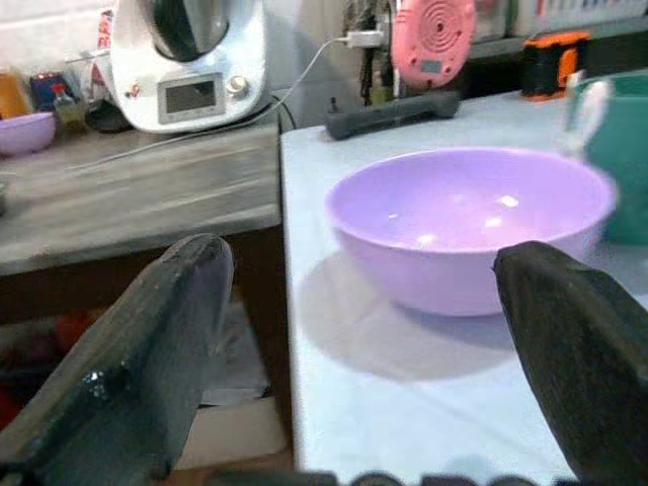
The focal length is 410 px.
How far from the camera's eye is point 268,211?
0.404 meters

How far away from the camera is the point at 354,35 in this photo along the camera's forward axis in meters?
0.756

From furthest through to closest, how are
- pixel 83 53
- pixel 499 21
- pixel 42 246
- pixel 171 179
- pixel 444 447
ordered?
pixel 83 53
pixel 499 21
pixel 171 179
pixel 42 246
pixel 444 447

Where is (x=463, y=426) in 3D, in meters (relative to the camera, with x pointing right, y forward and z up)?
(0.058, 0.171, -0.080)

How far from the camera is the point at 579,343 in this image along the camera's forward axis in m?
0.069

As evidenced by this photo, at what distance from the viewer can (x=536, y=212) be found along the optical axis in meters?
0.244

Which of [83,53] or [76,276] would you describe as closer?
[76,276]

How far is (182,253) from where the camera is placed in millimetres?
82

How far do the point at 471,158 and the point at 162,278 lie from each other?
9.60 inches

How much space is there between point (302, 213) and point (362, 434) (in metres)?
0.246

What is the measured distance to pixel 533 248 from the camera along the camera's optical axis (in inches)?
3.61

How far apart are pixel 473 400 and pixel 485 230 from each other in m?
0.115

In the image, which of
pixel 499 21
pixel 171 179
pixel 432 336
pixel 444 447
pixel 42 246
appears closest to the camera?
pixel 444 447

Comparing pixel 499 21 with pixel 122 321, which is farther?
pixel 499 21

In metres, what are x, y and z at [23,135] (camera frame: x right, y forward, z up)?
(-0.602, 0.824, 0.203)

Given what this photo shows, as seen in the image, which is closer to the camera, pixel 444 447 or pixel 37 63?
pixel 444 447

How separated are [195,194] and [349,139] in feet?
0.805

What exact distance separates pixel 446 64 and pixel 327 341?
563mm

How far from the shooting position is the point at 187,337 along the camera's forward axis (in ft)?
0.241

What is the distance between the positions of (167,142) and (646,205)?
0.703 metres

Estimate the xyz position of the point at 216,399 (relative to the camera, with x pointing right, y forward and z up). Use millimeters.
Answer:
(-223, 849, -338)

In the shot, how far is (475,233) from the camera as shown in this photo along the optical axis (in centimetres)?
26.1

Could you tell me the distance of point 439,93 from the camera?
0.606m
